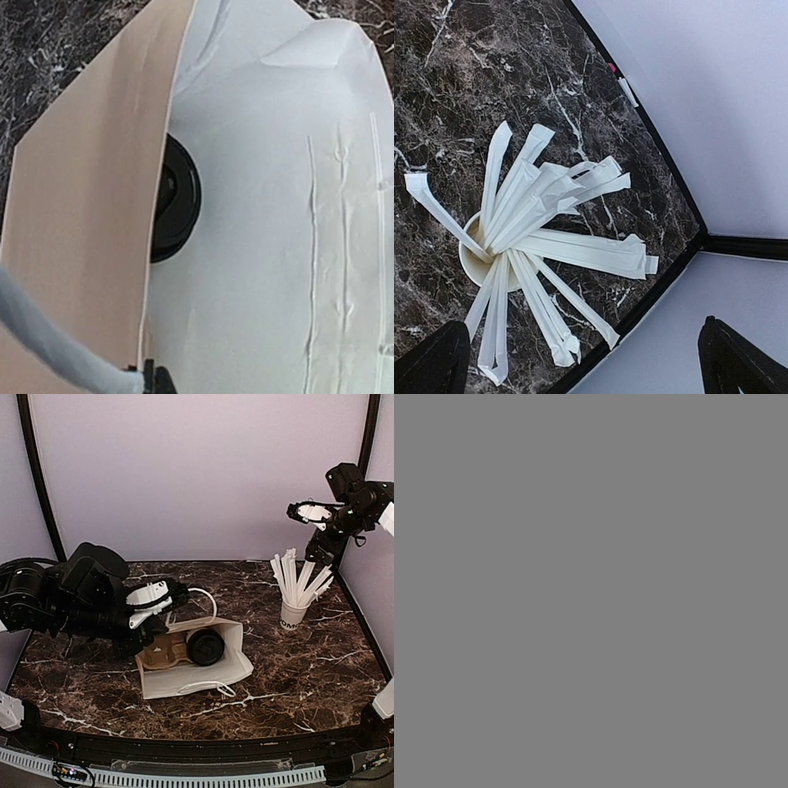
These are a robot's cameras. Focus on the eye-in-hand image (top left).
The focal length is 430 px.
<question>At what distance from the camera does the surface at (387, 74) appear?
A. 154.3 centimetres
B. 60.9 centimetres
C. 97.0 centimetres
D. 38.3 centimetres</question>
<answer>D. 38.3 centimetres</answer>
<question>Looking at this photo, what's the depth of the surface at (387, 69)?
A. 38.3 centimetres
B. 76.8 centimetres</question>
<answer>A. 38.3 centimetres</answer>
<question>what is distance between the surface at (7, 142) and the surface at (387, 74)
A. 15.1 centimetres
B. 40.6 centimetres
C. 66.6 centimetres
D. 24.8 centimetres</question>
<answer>B. 40.6 centimetres</answer>
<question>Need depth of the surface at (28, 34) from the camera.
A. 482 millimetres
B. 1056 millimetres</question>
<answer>A. 482 millimetres</answer>
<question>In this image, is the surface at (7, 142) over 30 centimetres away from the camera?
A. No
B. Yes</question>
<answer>B. Yes</answer>
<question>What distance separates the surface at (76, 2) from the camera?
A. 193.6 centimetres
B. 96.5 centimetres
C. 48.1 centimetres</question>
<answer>C. 48.1 centimetres</answer>
